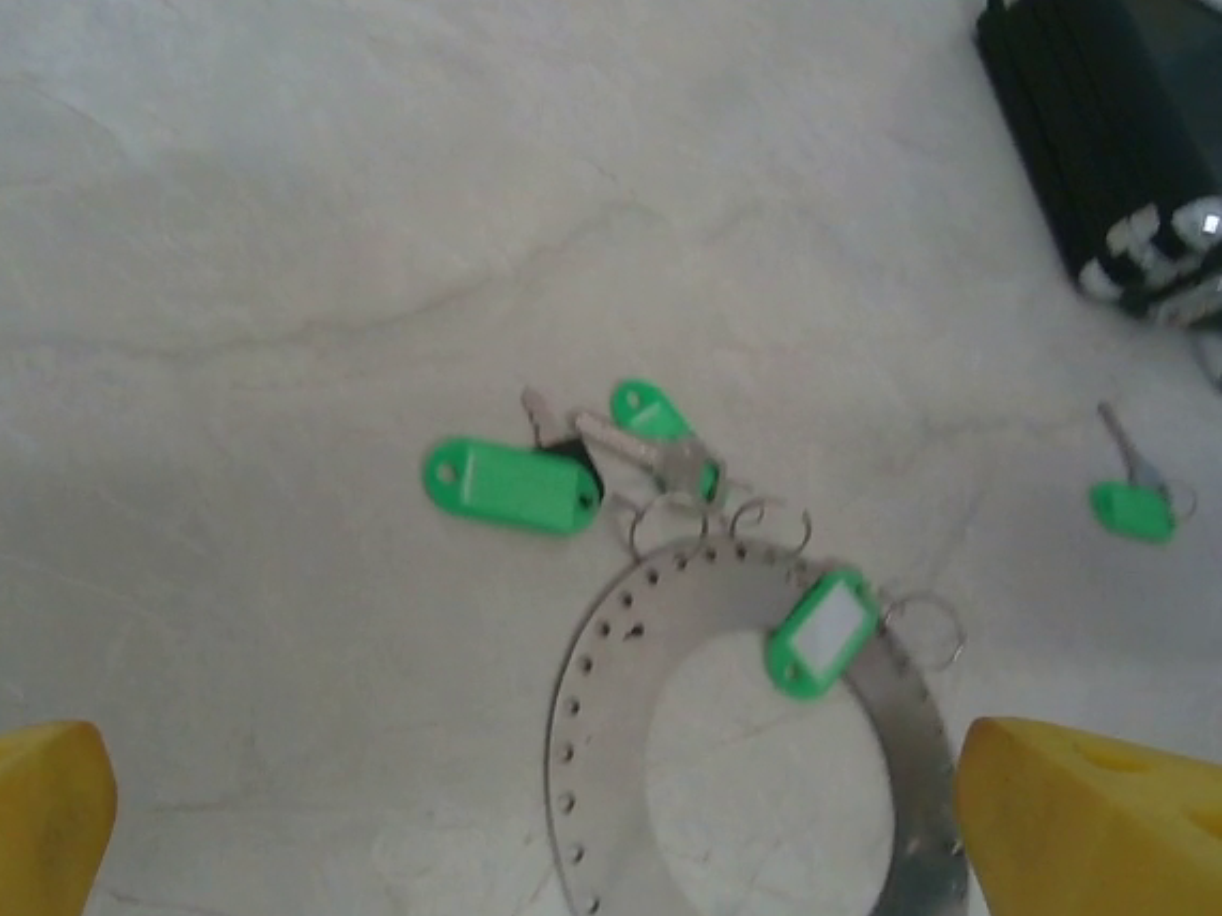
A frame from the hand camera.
Let's figure out how wide the green-tagged key near (486, 480) is.
2.1 centimeters
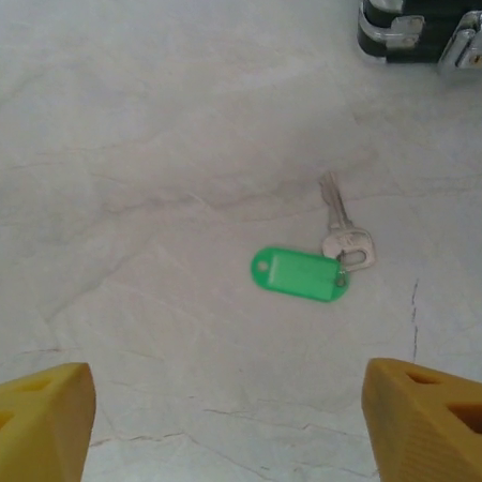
Let's figure out how wide the green tag is.
1: 2.1 centimeters
2: 3.6 centimeters
1
